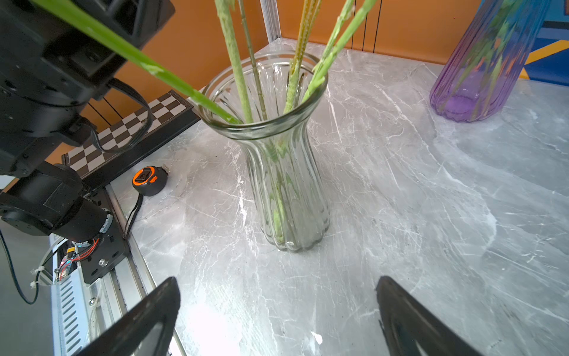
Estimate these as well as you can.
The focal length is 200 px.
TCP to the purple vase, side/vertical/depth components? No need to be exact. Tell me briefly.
That's 0.33 m right, 0.06 m up and 0.29 m forward.
